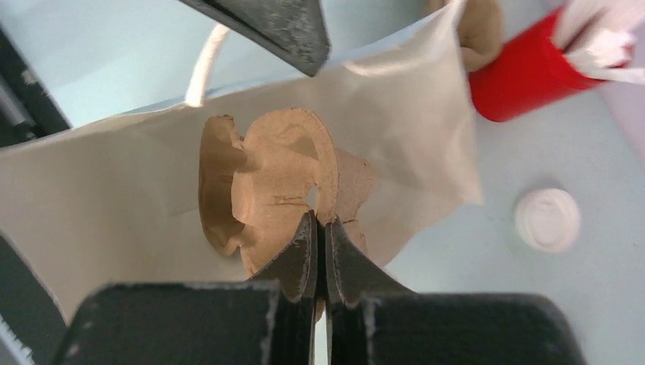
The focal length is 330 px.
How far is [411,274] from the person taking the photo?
0.444 metres

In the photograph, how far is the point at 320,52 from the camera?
13.0 centimetres

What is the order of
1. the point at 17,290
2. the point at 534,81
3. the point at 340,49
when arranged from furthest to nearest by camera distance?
the point at 340,49 → the point at 534,81 → the point at 17,290

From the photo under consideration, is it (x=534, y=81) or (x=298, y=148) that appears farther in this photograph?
(x=534, y=81)

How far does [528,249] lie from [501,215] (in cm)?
6.8

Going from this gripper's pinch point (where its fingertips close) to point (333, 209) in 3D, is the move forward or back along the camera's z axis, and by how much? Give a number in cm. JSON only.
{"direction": "back", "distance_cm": 2.2}

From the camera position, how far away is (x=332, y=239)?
108 millimetres

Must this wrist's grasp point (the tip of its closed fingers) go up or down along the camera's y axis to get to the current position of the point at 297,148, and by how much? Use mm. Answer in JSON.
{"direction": "up", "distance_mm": 32}

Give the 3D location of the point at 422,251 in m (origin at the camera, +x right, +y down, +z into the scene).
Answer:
(0.134, 0.095, 0.452)

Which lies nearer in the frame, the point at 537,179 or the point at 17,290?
the point at 17,290

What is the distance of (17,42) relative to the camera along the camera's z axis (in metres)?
0.367

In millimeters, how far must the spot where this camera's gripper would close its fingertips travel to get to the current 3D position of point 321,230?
28

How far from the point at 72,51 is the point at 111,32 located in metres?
0.048

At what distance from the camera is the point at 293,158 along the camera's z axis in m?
0.145

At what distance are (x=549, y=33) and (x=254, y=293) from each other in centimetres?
45.1

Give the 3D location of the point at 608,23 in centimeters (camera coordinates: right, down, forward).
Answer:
(32.4, -18.1, 37.1)

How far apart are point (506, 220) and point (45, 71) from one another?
24.84 inches

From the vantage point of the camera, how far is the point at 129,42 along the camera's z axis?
1.290 feet

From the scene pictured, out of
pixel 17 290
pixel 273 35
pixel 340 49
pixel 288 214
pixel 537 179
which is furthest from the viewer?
pixel 537 179

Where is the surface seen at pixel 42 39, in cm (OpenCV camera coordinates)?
(-32.4, -16.5, 37.3)

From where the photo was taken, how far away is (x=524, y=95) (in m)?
0.417

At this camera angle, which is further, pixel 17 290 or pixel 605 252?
pixel 605 252

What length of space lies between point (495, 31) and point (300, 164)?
42.2 cm

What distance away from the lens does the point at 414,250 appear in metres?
0.449

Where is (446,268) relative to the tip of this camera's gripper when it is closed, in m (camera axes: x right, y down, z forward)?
(0.170, 0.104, 0.308)

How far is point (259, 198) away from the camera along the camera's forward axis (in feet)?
0.482
